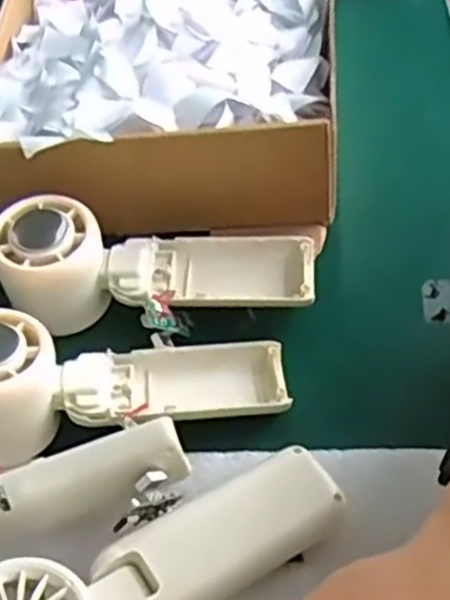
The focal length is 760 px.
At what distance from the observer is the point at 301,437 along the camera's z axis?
35.7cm

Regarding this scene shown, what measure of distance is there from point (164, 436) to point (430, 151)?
0.900ft

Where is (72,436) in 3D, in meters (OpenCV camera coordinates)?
(-0.074, 0.066, 0.367)

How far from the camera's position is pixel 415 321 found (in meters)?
0.403

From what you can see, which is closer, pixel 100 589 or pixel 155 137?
pixel 100 589

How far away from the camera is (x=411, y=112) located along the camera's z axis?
1.629ft

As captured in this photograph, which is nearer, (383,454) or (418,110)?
(383,454)

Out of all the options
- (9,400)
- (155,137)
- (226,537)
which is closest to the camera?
(226,537)

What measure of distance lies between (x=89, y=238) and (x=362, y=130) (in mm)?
195

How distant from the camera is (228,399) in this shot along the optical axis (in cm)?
38.2

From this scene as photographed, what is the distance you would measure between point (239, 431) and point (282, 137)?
0.502 feet

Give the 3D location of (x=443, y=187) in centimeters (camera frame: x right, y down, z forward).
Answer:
(13.3, -6.8, 46.7)

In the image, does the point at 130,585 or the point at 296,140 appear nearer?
the point at 130,585

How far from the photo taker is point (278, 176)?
0.422 meters

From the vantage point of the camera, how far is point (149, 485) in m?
0.308

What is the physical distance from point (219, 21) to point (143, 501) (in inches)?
11.79

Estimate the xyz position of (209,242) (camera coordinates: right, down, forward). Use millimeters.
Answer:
(-8, -31, 417)

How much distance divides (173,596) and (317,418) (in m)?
0.118

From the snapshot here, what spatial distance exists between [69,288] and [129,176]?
0.241 feet

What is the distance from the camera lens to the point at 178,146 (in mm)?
405

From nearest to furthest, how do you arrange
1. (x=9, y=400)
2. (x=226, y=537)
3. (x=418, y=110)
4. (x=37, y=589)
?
(x=37, y=589) → (x=226, y=537) → (x=9, y=400) → (x=418, y=110)

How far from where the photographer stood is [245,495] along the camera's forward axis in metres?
0.317

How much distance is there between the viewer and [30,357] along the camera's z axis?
1.139ft
